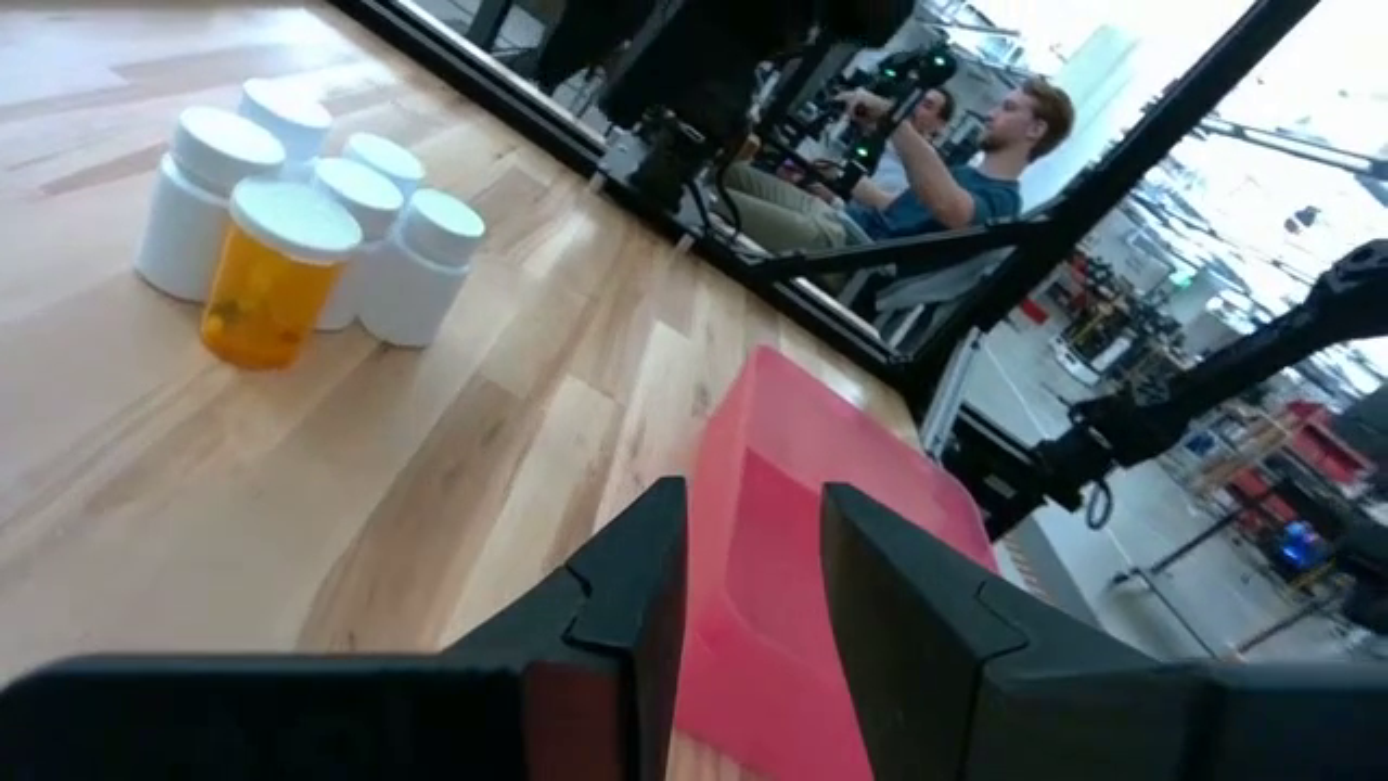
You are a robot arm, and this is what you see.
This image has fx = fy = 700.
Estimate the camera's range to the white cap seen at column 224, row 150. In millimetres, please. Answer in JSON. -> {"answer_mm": 265}
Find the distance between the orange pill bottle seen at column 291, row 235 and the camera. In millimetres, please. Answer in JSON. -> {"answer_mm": 258}
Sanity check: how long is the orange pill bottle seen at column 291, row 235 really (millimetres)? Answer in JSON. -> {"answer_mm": 76}
